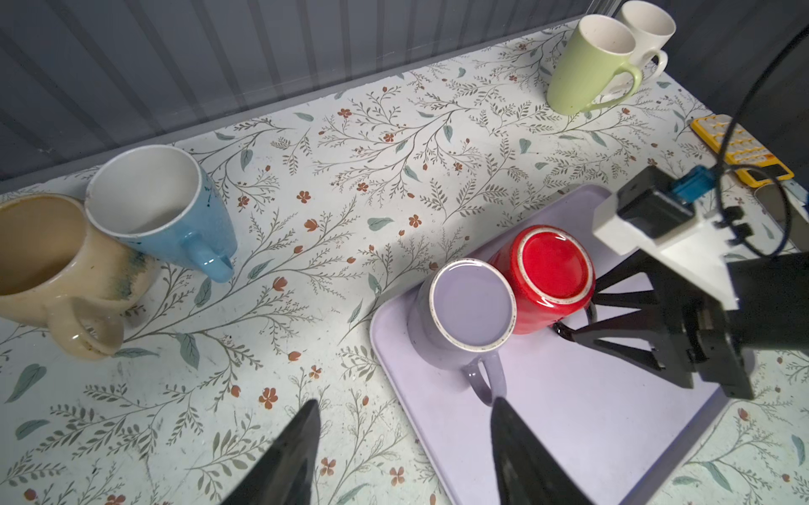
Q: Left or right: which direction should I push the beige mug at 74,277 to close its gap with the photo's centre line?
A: Right
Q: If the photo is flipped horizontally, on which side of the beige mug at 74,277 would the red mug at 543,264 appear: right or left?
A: Left
